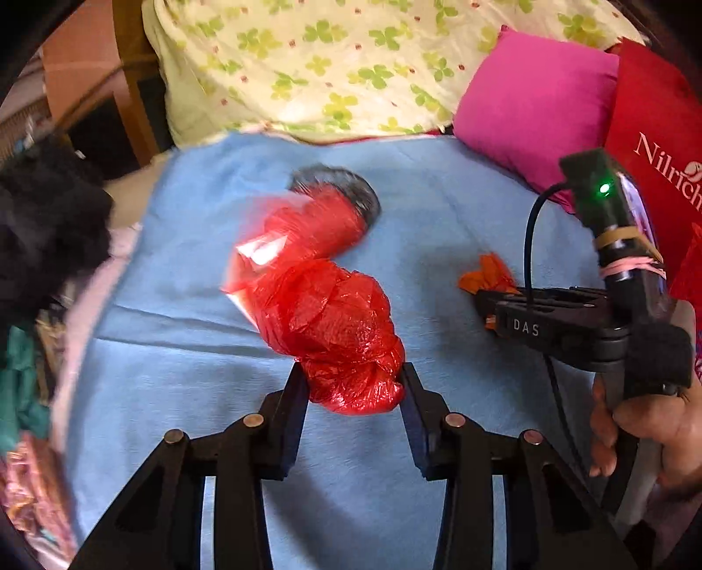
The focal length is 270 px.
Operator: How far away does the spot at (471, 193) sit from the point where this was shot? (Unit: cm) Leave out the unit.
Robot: 33.5
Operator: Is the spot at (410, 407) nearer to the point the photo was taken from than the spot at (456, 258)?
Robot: Yes.
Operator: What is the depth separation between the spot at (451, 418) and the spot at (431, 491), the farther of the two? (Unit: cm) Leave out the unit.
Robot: 6.0
